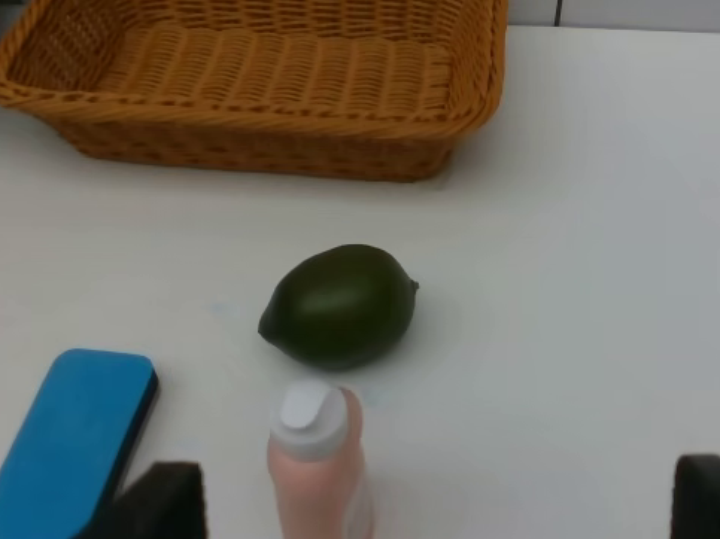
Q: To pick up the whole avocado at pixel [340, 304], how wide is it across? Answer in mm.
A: ~63 mm
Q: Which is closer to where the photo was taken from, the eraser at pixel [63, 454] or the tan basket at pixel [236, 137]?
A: the eraser
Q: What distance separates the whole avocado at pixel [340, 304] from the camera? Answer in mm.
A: ~420 mm
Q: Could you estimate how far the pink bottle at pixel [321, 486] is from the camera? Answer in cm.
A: ~31.1 cm
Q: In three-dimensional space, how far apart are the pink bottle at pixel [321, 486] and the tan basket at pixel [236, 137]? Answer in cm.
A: ~24.8 cm
